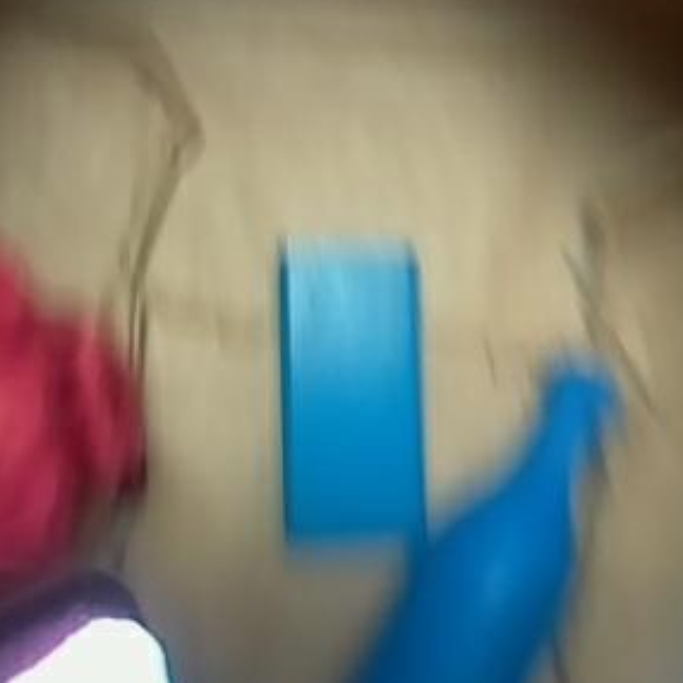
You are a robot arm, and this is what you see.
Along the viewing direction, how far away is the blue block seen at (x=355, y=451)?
16.4 cm
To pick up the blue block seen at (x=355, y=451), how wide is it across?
2.9 cm
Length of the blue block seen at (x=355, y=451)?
6.2 cm
